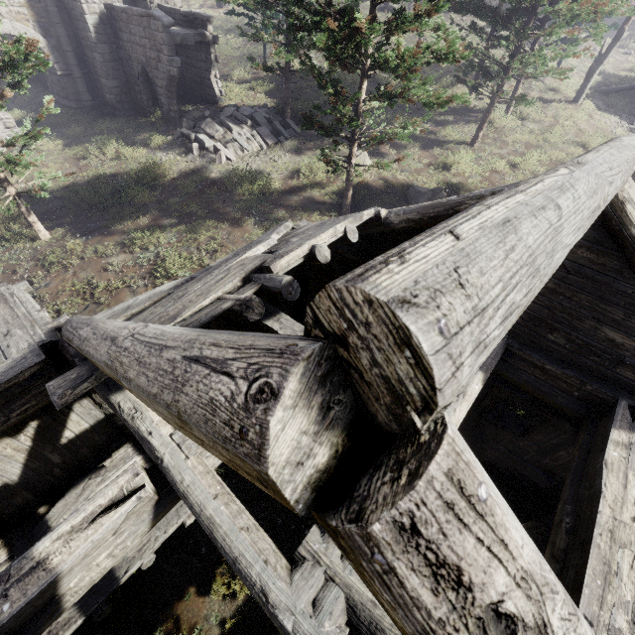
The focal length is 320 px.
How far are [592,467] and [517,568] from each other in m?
4.47

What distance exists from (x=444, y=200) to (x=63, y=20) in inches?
1043

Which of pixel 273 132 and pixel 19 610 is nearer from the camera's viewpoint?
pixel 19 610

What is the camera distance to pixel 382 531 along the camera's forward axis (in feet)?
2.20

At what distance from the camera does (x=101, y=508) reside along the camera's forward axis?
3117 mm

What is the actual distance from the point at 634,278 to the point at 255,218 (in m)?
11.4

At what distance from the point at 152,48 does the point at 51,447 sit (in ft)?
66.9

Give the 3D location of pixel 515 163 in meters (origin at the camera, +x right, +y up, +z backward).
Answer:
(10.83, 8.44, -17.38)

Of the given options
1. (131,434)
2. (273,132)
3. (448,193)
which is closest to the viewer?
(131,434)

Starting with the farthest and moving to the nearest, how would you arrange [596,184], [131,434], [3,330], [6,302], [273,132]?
[273,132]
[131,434]
[6,302]
[3,330]
[596,184]

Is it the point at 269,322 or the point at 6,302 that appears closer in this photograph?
the point at 269,322

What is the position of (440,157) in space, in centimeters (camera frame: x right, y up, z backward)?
(640, 837, -1658)

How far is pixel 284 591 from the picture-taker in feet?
9.11

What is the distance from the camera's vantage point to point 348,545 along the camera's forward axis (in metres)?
0.76

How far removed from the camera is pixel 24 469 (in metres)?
5.03

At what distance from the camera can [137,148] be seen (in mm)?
17766

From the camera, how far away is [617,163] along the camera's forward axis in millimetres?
2162

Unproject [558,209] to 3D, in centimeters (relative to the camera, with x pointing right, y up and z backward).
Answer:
(99, 44, -130)

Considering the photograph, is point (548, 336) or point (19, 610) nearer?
point (19, 610)

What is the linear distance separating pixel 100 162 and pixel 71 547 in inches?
782

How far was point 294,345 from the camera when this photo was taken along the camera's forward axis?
2.93 feet

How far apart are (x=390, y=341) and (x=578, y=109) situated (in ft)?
100

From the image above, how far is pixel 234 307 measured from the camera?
149 inches
